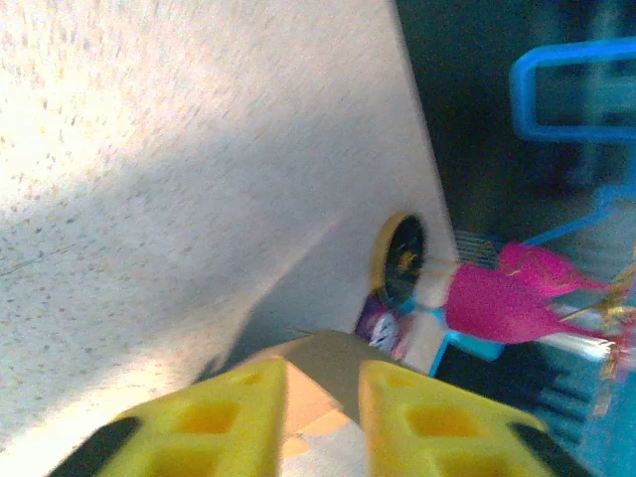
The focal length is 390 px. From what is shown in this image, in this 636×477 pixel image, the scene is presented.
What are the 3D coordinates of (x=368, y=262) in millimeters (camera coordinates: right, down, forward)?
(74, 37, 571)

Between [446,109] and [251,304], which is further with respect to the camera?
[446,109]

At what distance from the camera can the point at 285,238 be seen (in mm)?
423

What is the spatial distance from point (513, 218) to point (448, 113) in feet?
0.793

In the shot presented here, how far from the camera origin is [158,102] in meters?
0.287

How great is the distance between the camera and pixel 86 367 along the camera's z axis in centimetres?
28.3

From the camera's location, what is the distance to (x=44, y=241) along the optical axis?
24.6 cm

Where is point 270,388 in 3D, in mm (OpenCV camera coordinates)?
(-9, 30, 77)

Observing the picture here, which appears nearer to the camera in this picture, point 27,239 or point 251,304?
point 27,239

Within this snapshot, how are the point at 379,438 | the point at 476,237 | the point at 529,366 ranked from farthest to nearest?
the point at 529,366
the point at 476,237
the point at 379,438

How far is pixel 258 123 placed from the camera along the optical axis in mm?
364

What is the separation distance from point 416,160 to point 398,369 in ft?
1.923

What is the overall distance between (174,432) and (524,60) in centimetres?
54.9

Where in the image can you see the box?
(333, 358)

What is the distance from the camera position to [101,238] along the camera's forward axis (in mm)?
274

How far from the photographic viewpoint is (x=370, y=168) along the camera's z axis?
20.74 inches

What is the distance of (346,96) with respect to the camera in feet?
1.497

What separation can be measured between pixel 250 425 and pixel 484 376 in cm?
96.5
